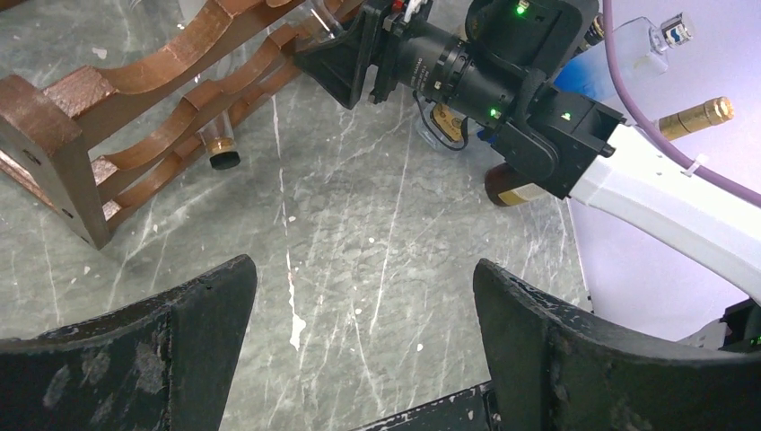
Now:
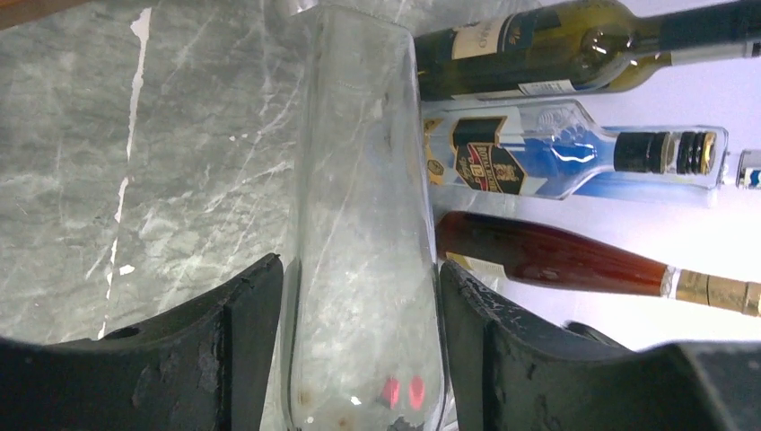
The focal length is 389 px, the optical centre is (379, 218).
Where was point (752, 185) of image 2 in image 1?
[677, 41]
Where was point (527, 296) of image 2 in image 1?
[599, 233]
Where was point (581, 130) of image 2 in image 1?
hidden
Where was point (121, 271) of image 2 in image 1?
[289, 219]
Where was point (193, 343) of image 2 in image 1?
on the gripper
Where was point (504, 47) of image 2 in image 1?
[471, 33]
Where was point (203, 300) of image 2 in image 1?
on the gripper
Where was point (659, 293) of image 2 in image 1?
hidden
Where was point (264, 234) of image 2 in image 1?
[361, 194]
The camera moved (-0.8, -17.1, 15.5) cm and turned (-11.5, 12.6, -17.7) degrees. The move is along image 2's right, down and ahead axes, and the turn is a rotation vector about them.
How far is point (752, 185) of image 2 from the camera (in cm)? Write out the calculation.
In image 1: (677, 41)
Lens distortion: small
Corrected for the turn = (677, 41) rotated by (11.5, -12.6, 17.7) degrees = (625, 58)
Disparity in x = 625 - 752 = -127 px
Pixels from centre = 625 - 379 = 246 px
Depth = (focal length * move right - pixels from centre * move ahead) / disparity = (389 * (-0.8) - 246 * 15.5) / (-127) = (-311.2 - 3813) / (-127) = -4124.2 / (-127) = 32.5 cm
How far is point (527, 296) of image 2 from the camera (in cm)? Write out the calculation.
In image 1: (599, 233)
Lens distortion: small
Corrected for the turn = (599, 233) rotated by (11.5, -12.6, 17.7) degrees = (496, 206)
Disparity in y = 206 - 296 = -90 px
Pixels from centre = 206 - 218 = -12 px
Depth = (focal length * move down - pixels from centre * move ahead) / disparity = (389 * (-17.1) - (-12) * 15.5) / (-90) = (-6651.9 - (-186)) / (-90) = -6465.9 / (-90) = 71.8 cm
